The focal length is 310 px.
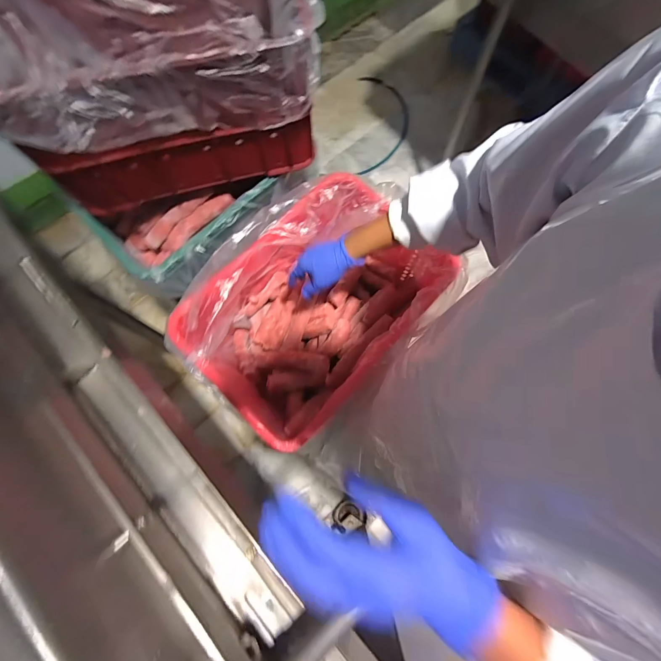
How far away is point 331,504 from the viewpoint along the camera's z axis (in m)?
1.160

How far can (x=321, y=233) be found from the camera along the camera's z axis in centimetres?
70.9

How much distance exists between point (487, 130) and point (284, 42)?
1688 mm

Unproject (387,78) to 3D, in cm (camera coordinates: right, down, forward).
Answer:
(30.6, -134.4, 167.7)

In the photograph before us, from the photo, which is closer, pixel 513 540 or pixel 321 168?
pixel 513 540

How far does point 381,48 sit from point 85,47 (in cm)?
167.8

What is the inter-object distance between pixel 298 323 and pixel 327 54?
1.833 meters

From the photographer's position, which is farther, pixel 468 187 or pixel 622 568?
pixel 468 187

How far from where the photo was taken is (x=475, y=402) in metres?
0.253

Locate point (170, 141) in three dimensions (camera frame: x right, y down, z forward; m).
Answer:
(-0.278, -0.329, 0.548)

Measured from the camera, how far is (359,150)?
1.581 metres

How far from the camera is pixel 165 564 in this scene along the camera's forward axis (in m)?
0.299

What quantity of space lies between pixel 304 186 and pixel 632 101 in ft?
1.785

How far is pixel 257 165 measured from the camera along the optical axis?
25.95 inches

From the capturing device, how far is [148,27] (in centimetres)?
64.6

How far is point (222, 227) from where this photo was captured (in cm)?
66.0

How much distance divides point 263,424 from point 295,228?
1.288 feet

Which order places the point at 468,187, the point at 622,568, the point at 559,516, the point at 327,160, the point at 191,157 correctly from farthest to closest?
the point at 327,160 → the point at 191,157 → the point at 468,187 → the point at 559,516 → the point at 622,568

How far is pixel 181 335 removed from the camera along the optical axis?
59.8cm

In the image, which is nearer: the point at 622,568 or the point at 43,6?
the point at 622,568

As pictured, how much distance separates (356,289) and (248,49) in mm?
498

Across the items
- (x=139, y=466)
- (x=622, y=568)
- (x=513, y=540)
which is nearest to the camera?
(x=622, y=568)

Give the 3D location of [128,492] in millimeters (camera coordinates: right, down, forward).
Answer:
(-235, 187, 365)
